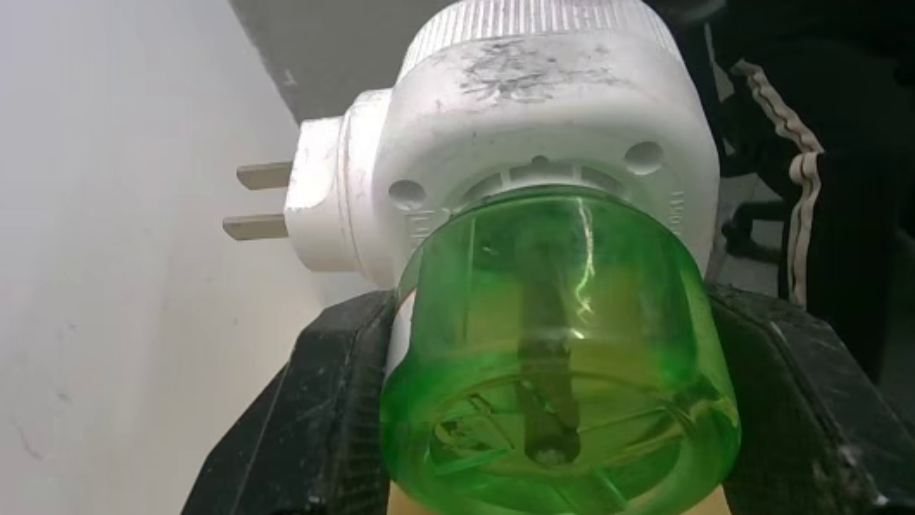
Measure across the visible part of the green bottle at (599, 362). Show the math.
True size: about 3.8 cm
Endpoints: (389, 362), (724, 362)
Apparent size = 724 - 389 = 335 px
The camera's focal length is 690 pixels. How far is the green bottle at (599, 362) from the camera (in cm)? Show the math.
Depth = focal length * true size / apparent size = 690 * 3.8 / 335 = 7.8 cm
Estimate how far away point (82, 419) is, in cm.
30.1
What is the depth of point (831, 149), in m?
0.857
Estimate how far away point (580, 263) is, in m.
0.077
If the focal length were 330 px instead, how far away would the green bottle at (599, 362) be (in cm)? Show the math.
Depth = focal length * true size / apparent size = 330 * 3.8 / 335 = 3.7 cm
